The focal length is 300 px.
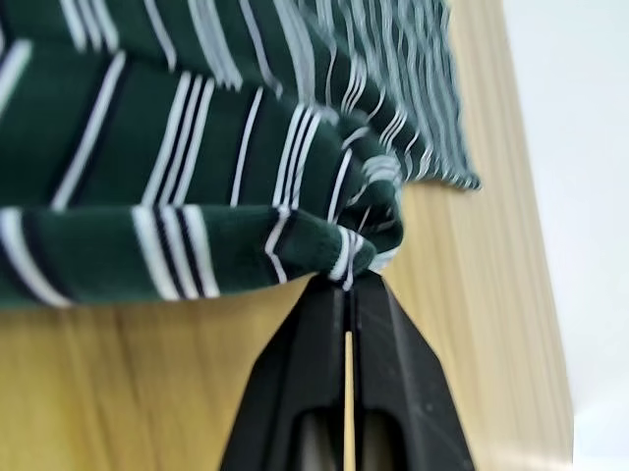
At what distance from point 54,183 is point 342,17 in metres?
0.176

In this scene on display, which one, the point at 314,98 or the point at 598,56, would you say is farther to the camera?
the point at 598,56

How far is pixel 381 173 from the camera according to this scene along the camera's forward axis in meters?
0.148

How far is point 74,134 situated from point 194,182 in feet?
0.093

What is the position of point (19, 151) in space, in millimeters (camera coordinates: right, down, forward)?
(-65, -22, 63)

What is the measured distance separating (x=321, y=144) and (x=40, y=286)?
0.098 m

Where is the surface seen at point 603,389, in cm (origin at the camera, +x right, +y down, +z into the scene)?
(55.4, 26.9, 57.6)

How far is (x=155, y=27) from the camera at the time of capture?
0.265ft

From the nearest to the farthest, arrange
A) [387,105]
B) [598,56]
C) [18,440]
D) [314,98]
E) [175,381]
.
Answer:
[18,440] → [175,381] → [314,98] → [387,105] → [598,56]

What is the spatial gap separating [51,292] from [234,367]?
58 mm

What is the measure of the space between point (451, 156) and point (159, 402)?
12.44 inches

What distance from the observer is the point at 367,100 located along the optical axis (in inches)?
6.73

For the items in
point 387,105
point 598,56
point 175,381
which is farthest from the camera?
point 598,56

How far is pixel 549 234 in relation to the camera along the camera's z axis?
605 millimetres

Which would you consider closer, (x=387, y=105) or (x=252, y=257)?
(x=252, y=257)

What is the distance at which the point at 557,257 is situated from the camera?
0.601m

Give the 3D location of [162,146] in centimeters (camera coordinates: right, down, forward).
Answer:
(-4.4, -2.9, 8.2)

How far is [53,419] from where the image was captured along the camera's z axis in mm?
68

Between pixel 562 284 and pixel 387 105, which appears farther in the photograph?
pixel 562 284

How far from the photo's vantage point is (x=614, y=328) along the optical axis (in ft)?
1.832

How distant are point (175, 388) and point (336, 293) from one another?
0.058 meters

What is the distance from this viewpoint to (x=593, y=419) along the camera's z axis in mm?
563

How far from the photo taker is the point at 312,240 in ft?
0.289
